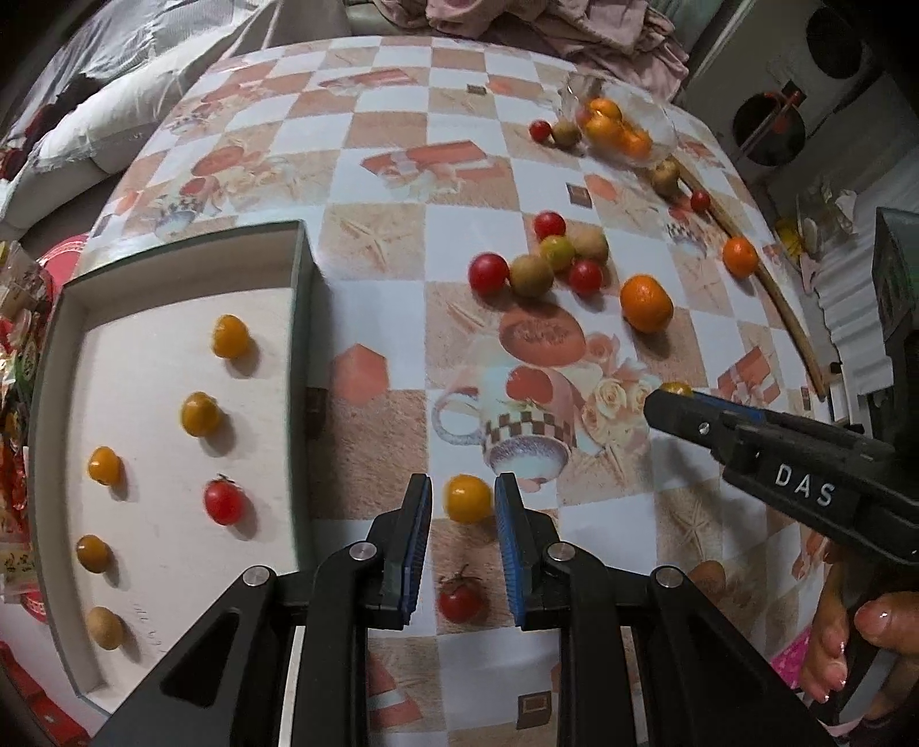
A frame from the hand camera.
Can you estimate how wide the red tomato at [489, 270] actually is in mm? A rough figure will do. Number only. 22
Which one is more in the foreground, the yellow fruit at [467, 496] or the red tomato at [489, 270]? yellow fruit
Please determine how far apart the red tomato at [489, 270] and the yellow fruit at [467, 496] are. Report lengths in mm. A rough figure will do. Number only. 117
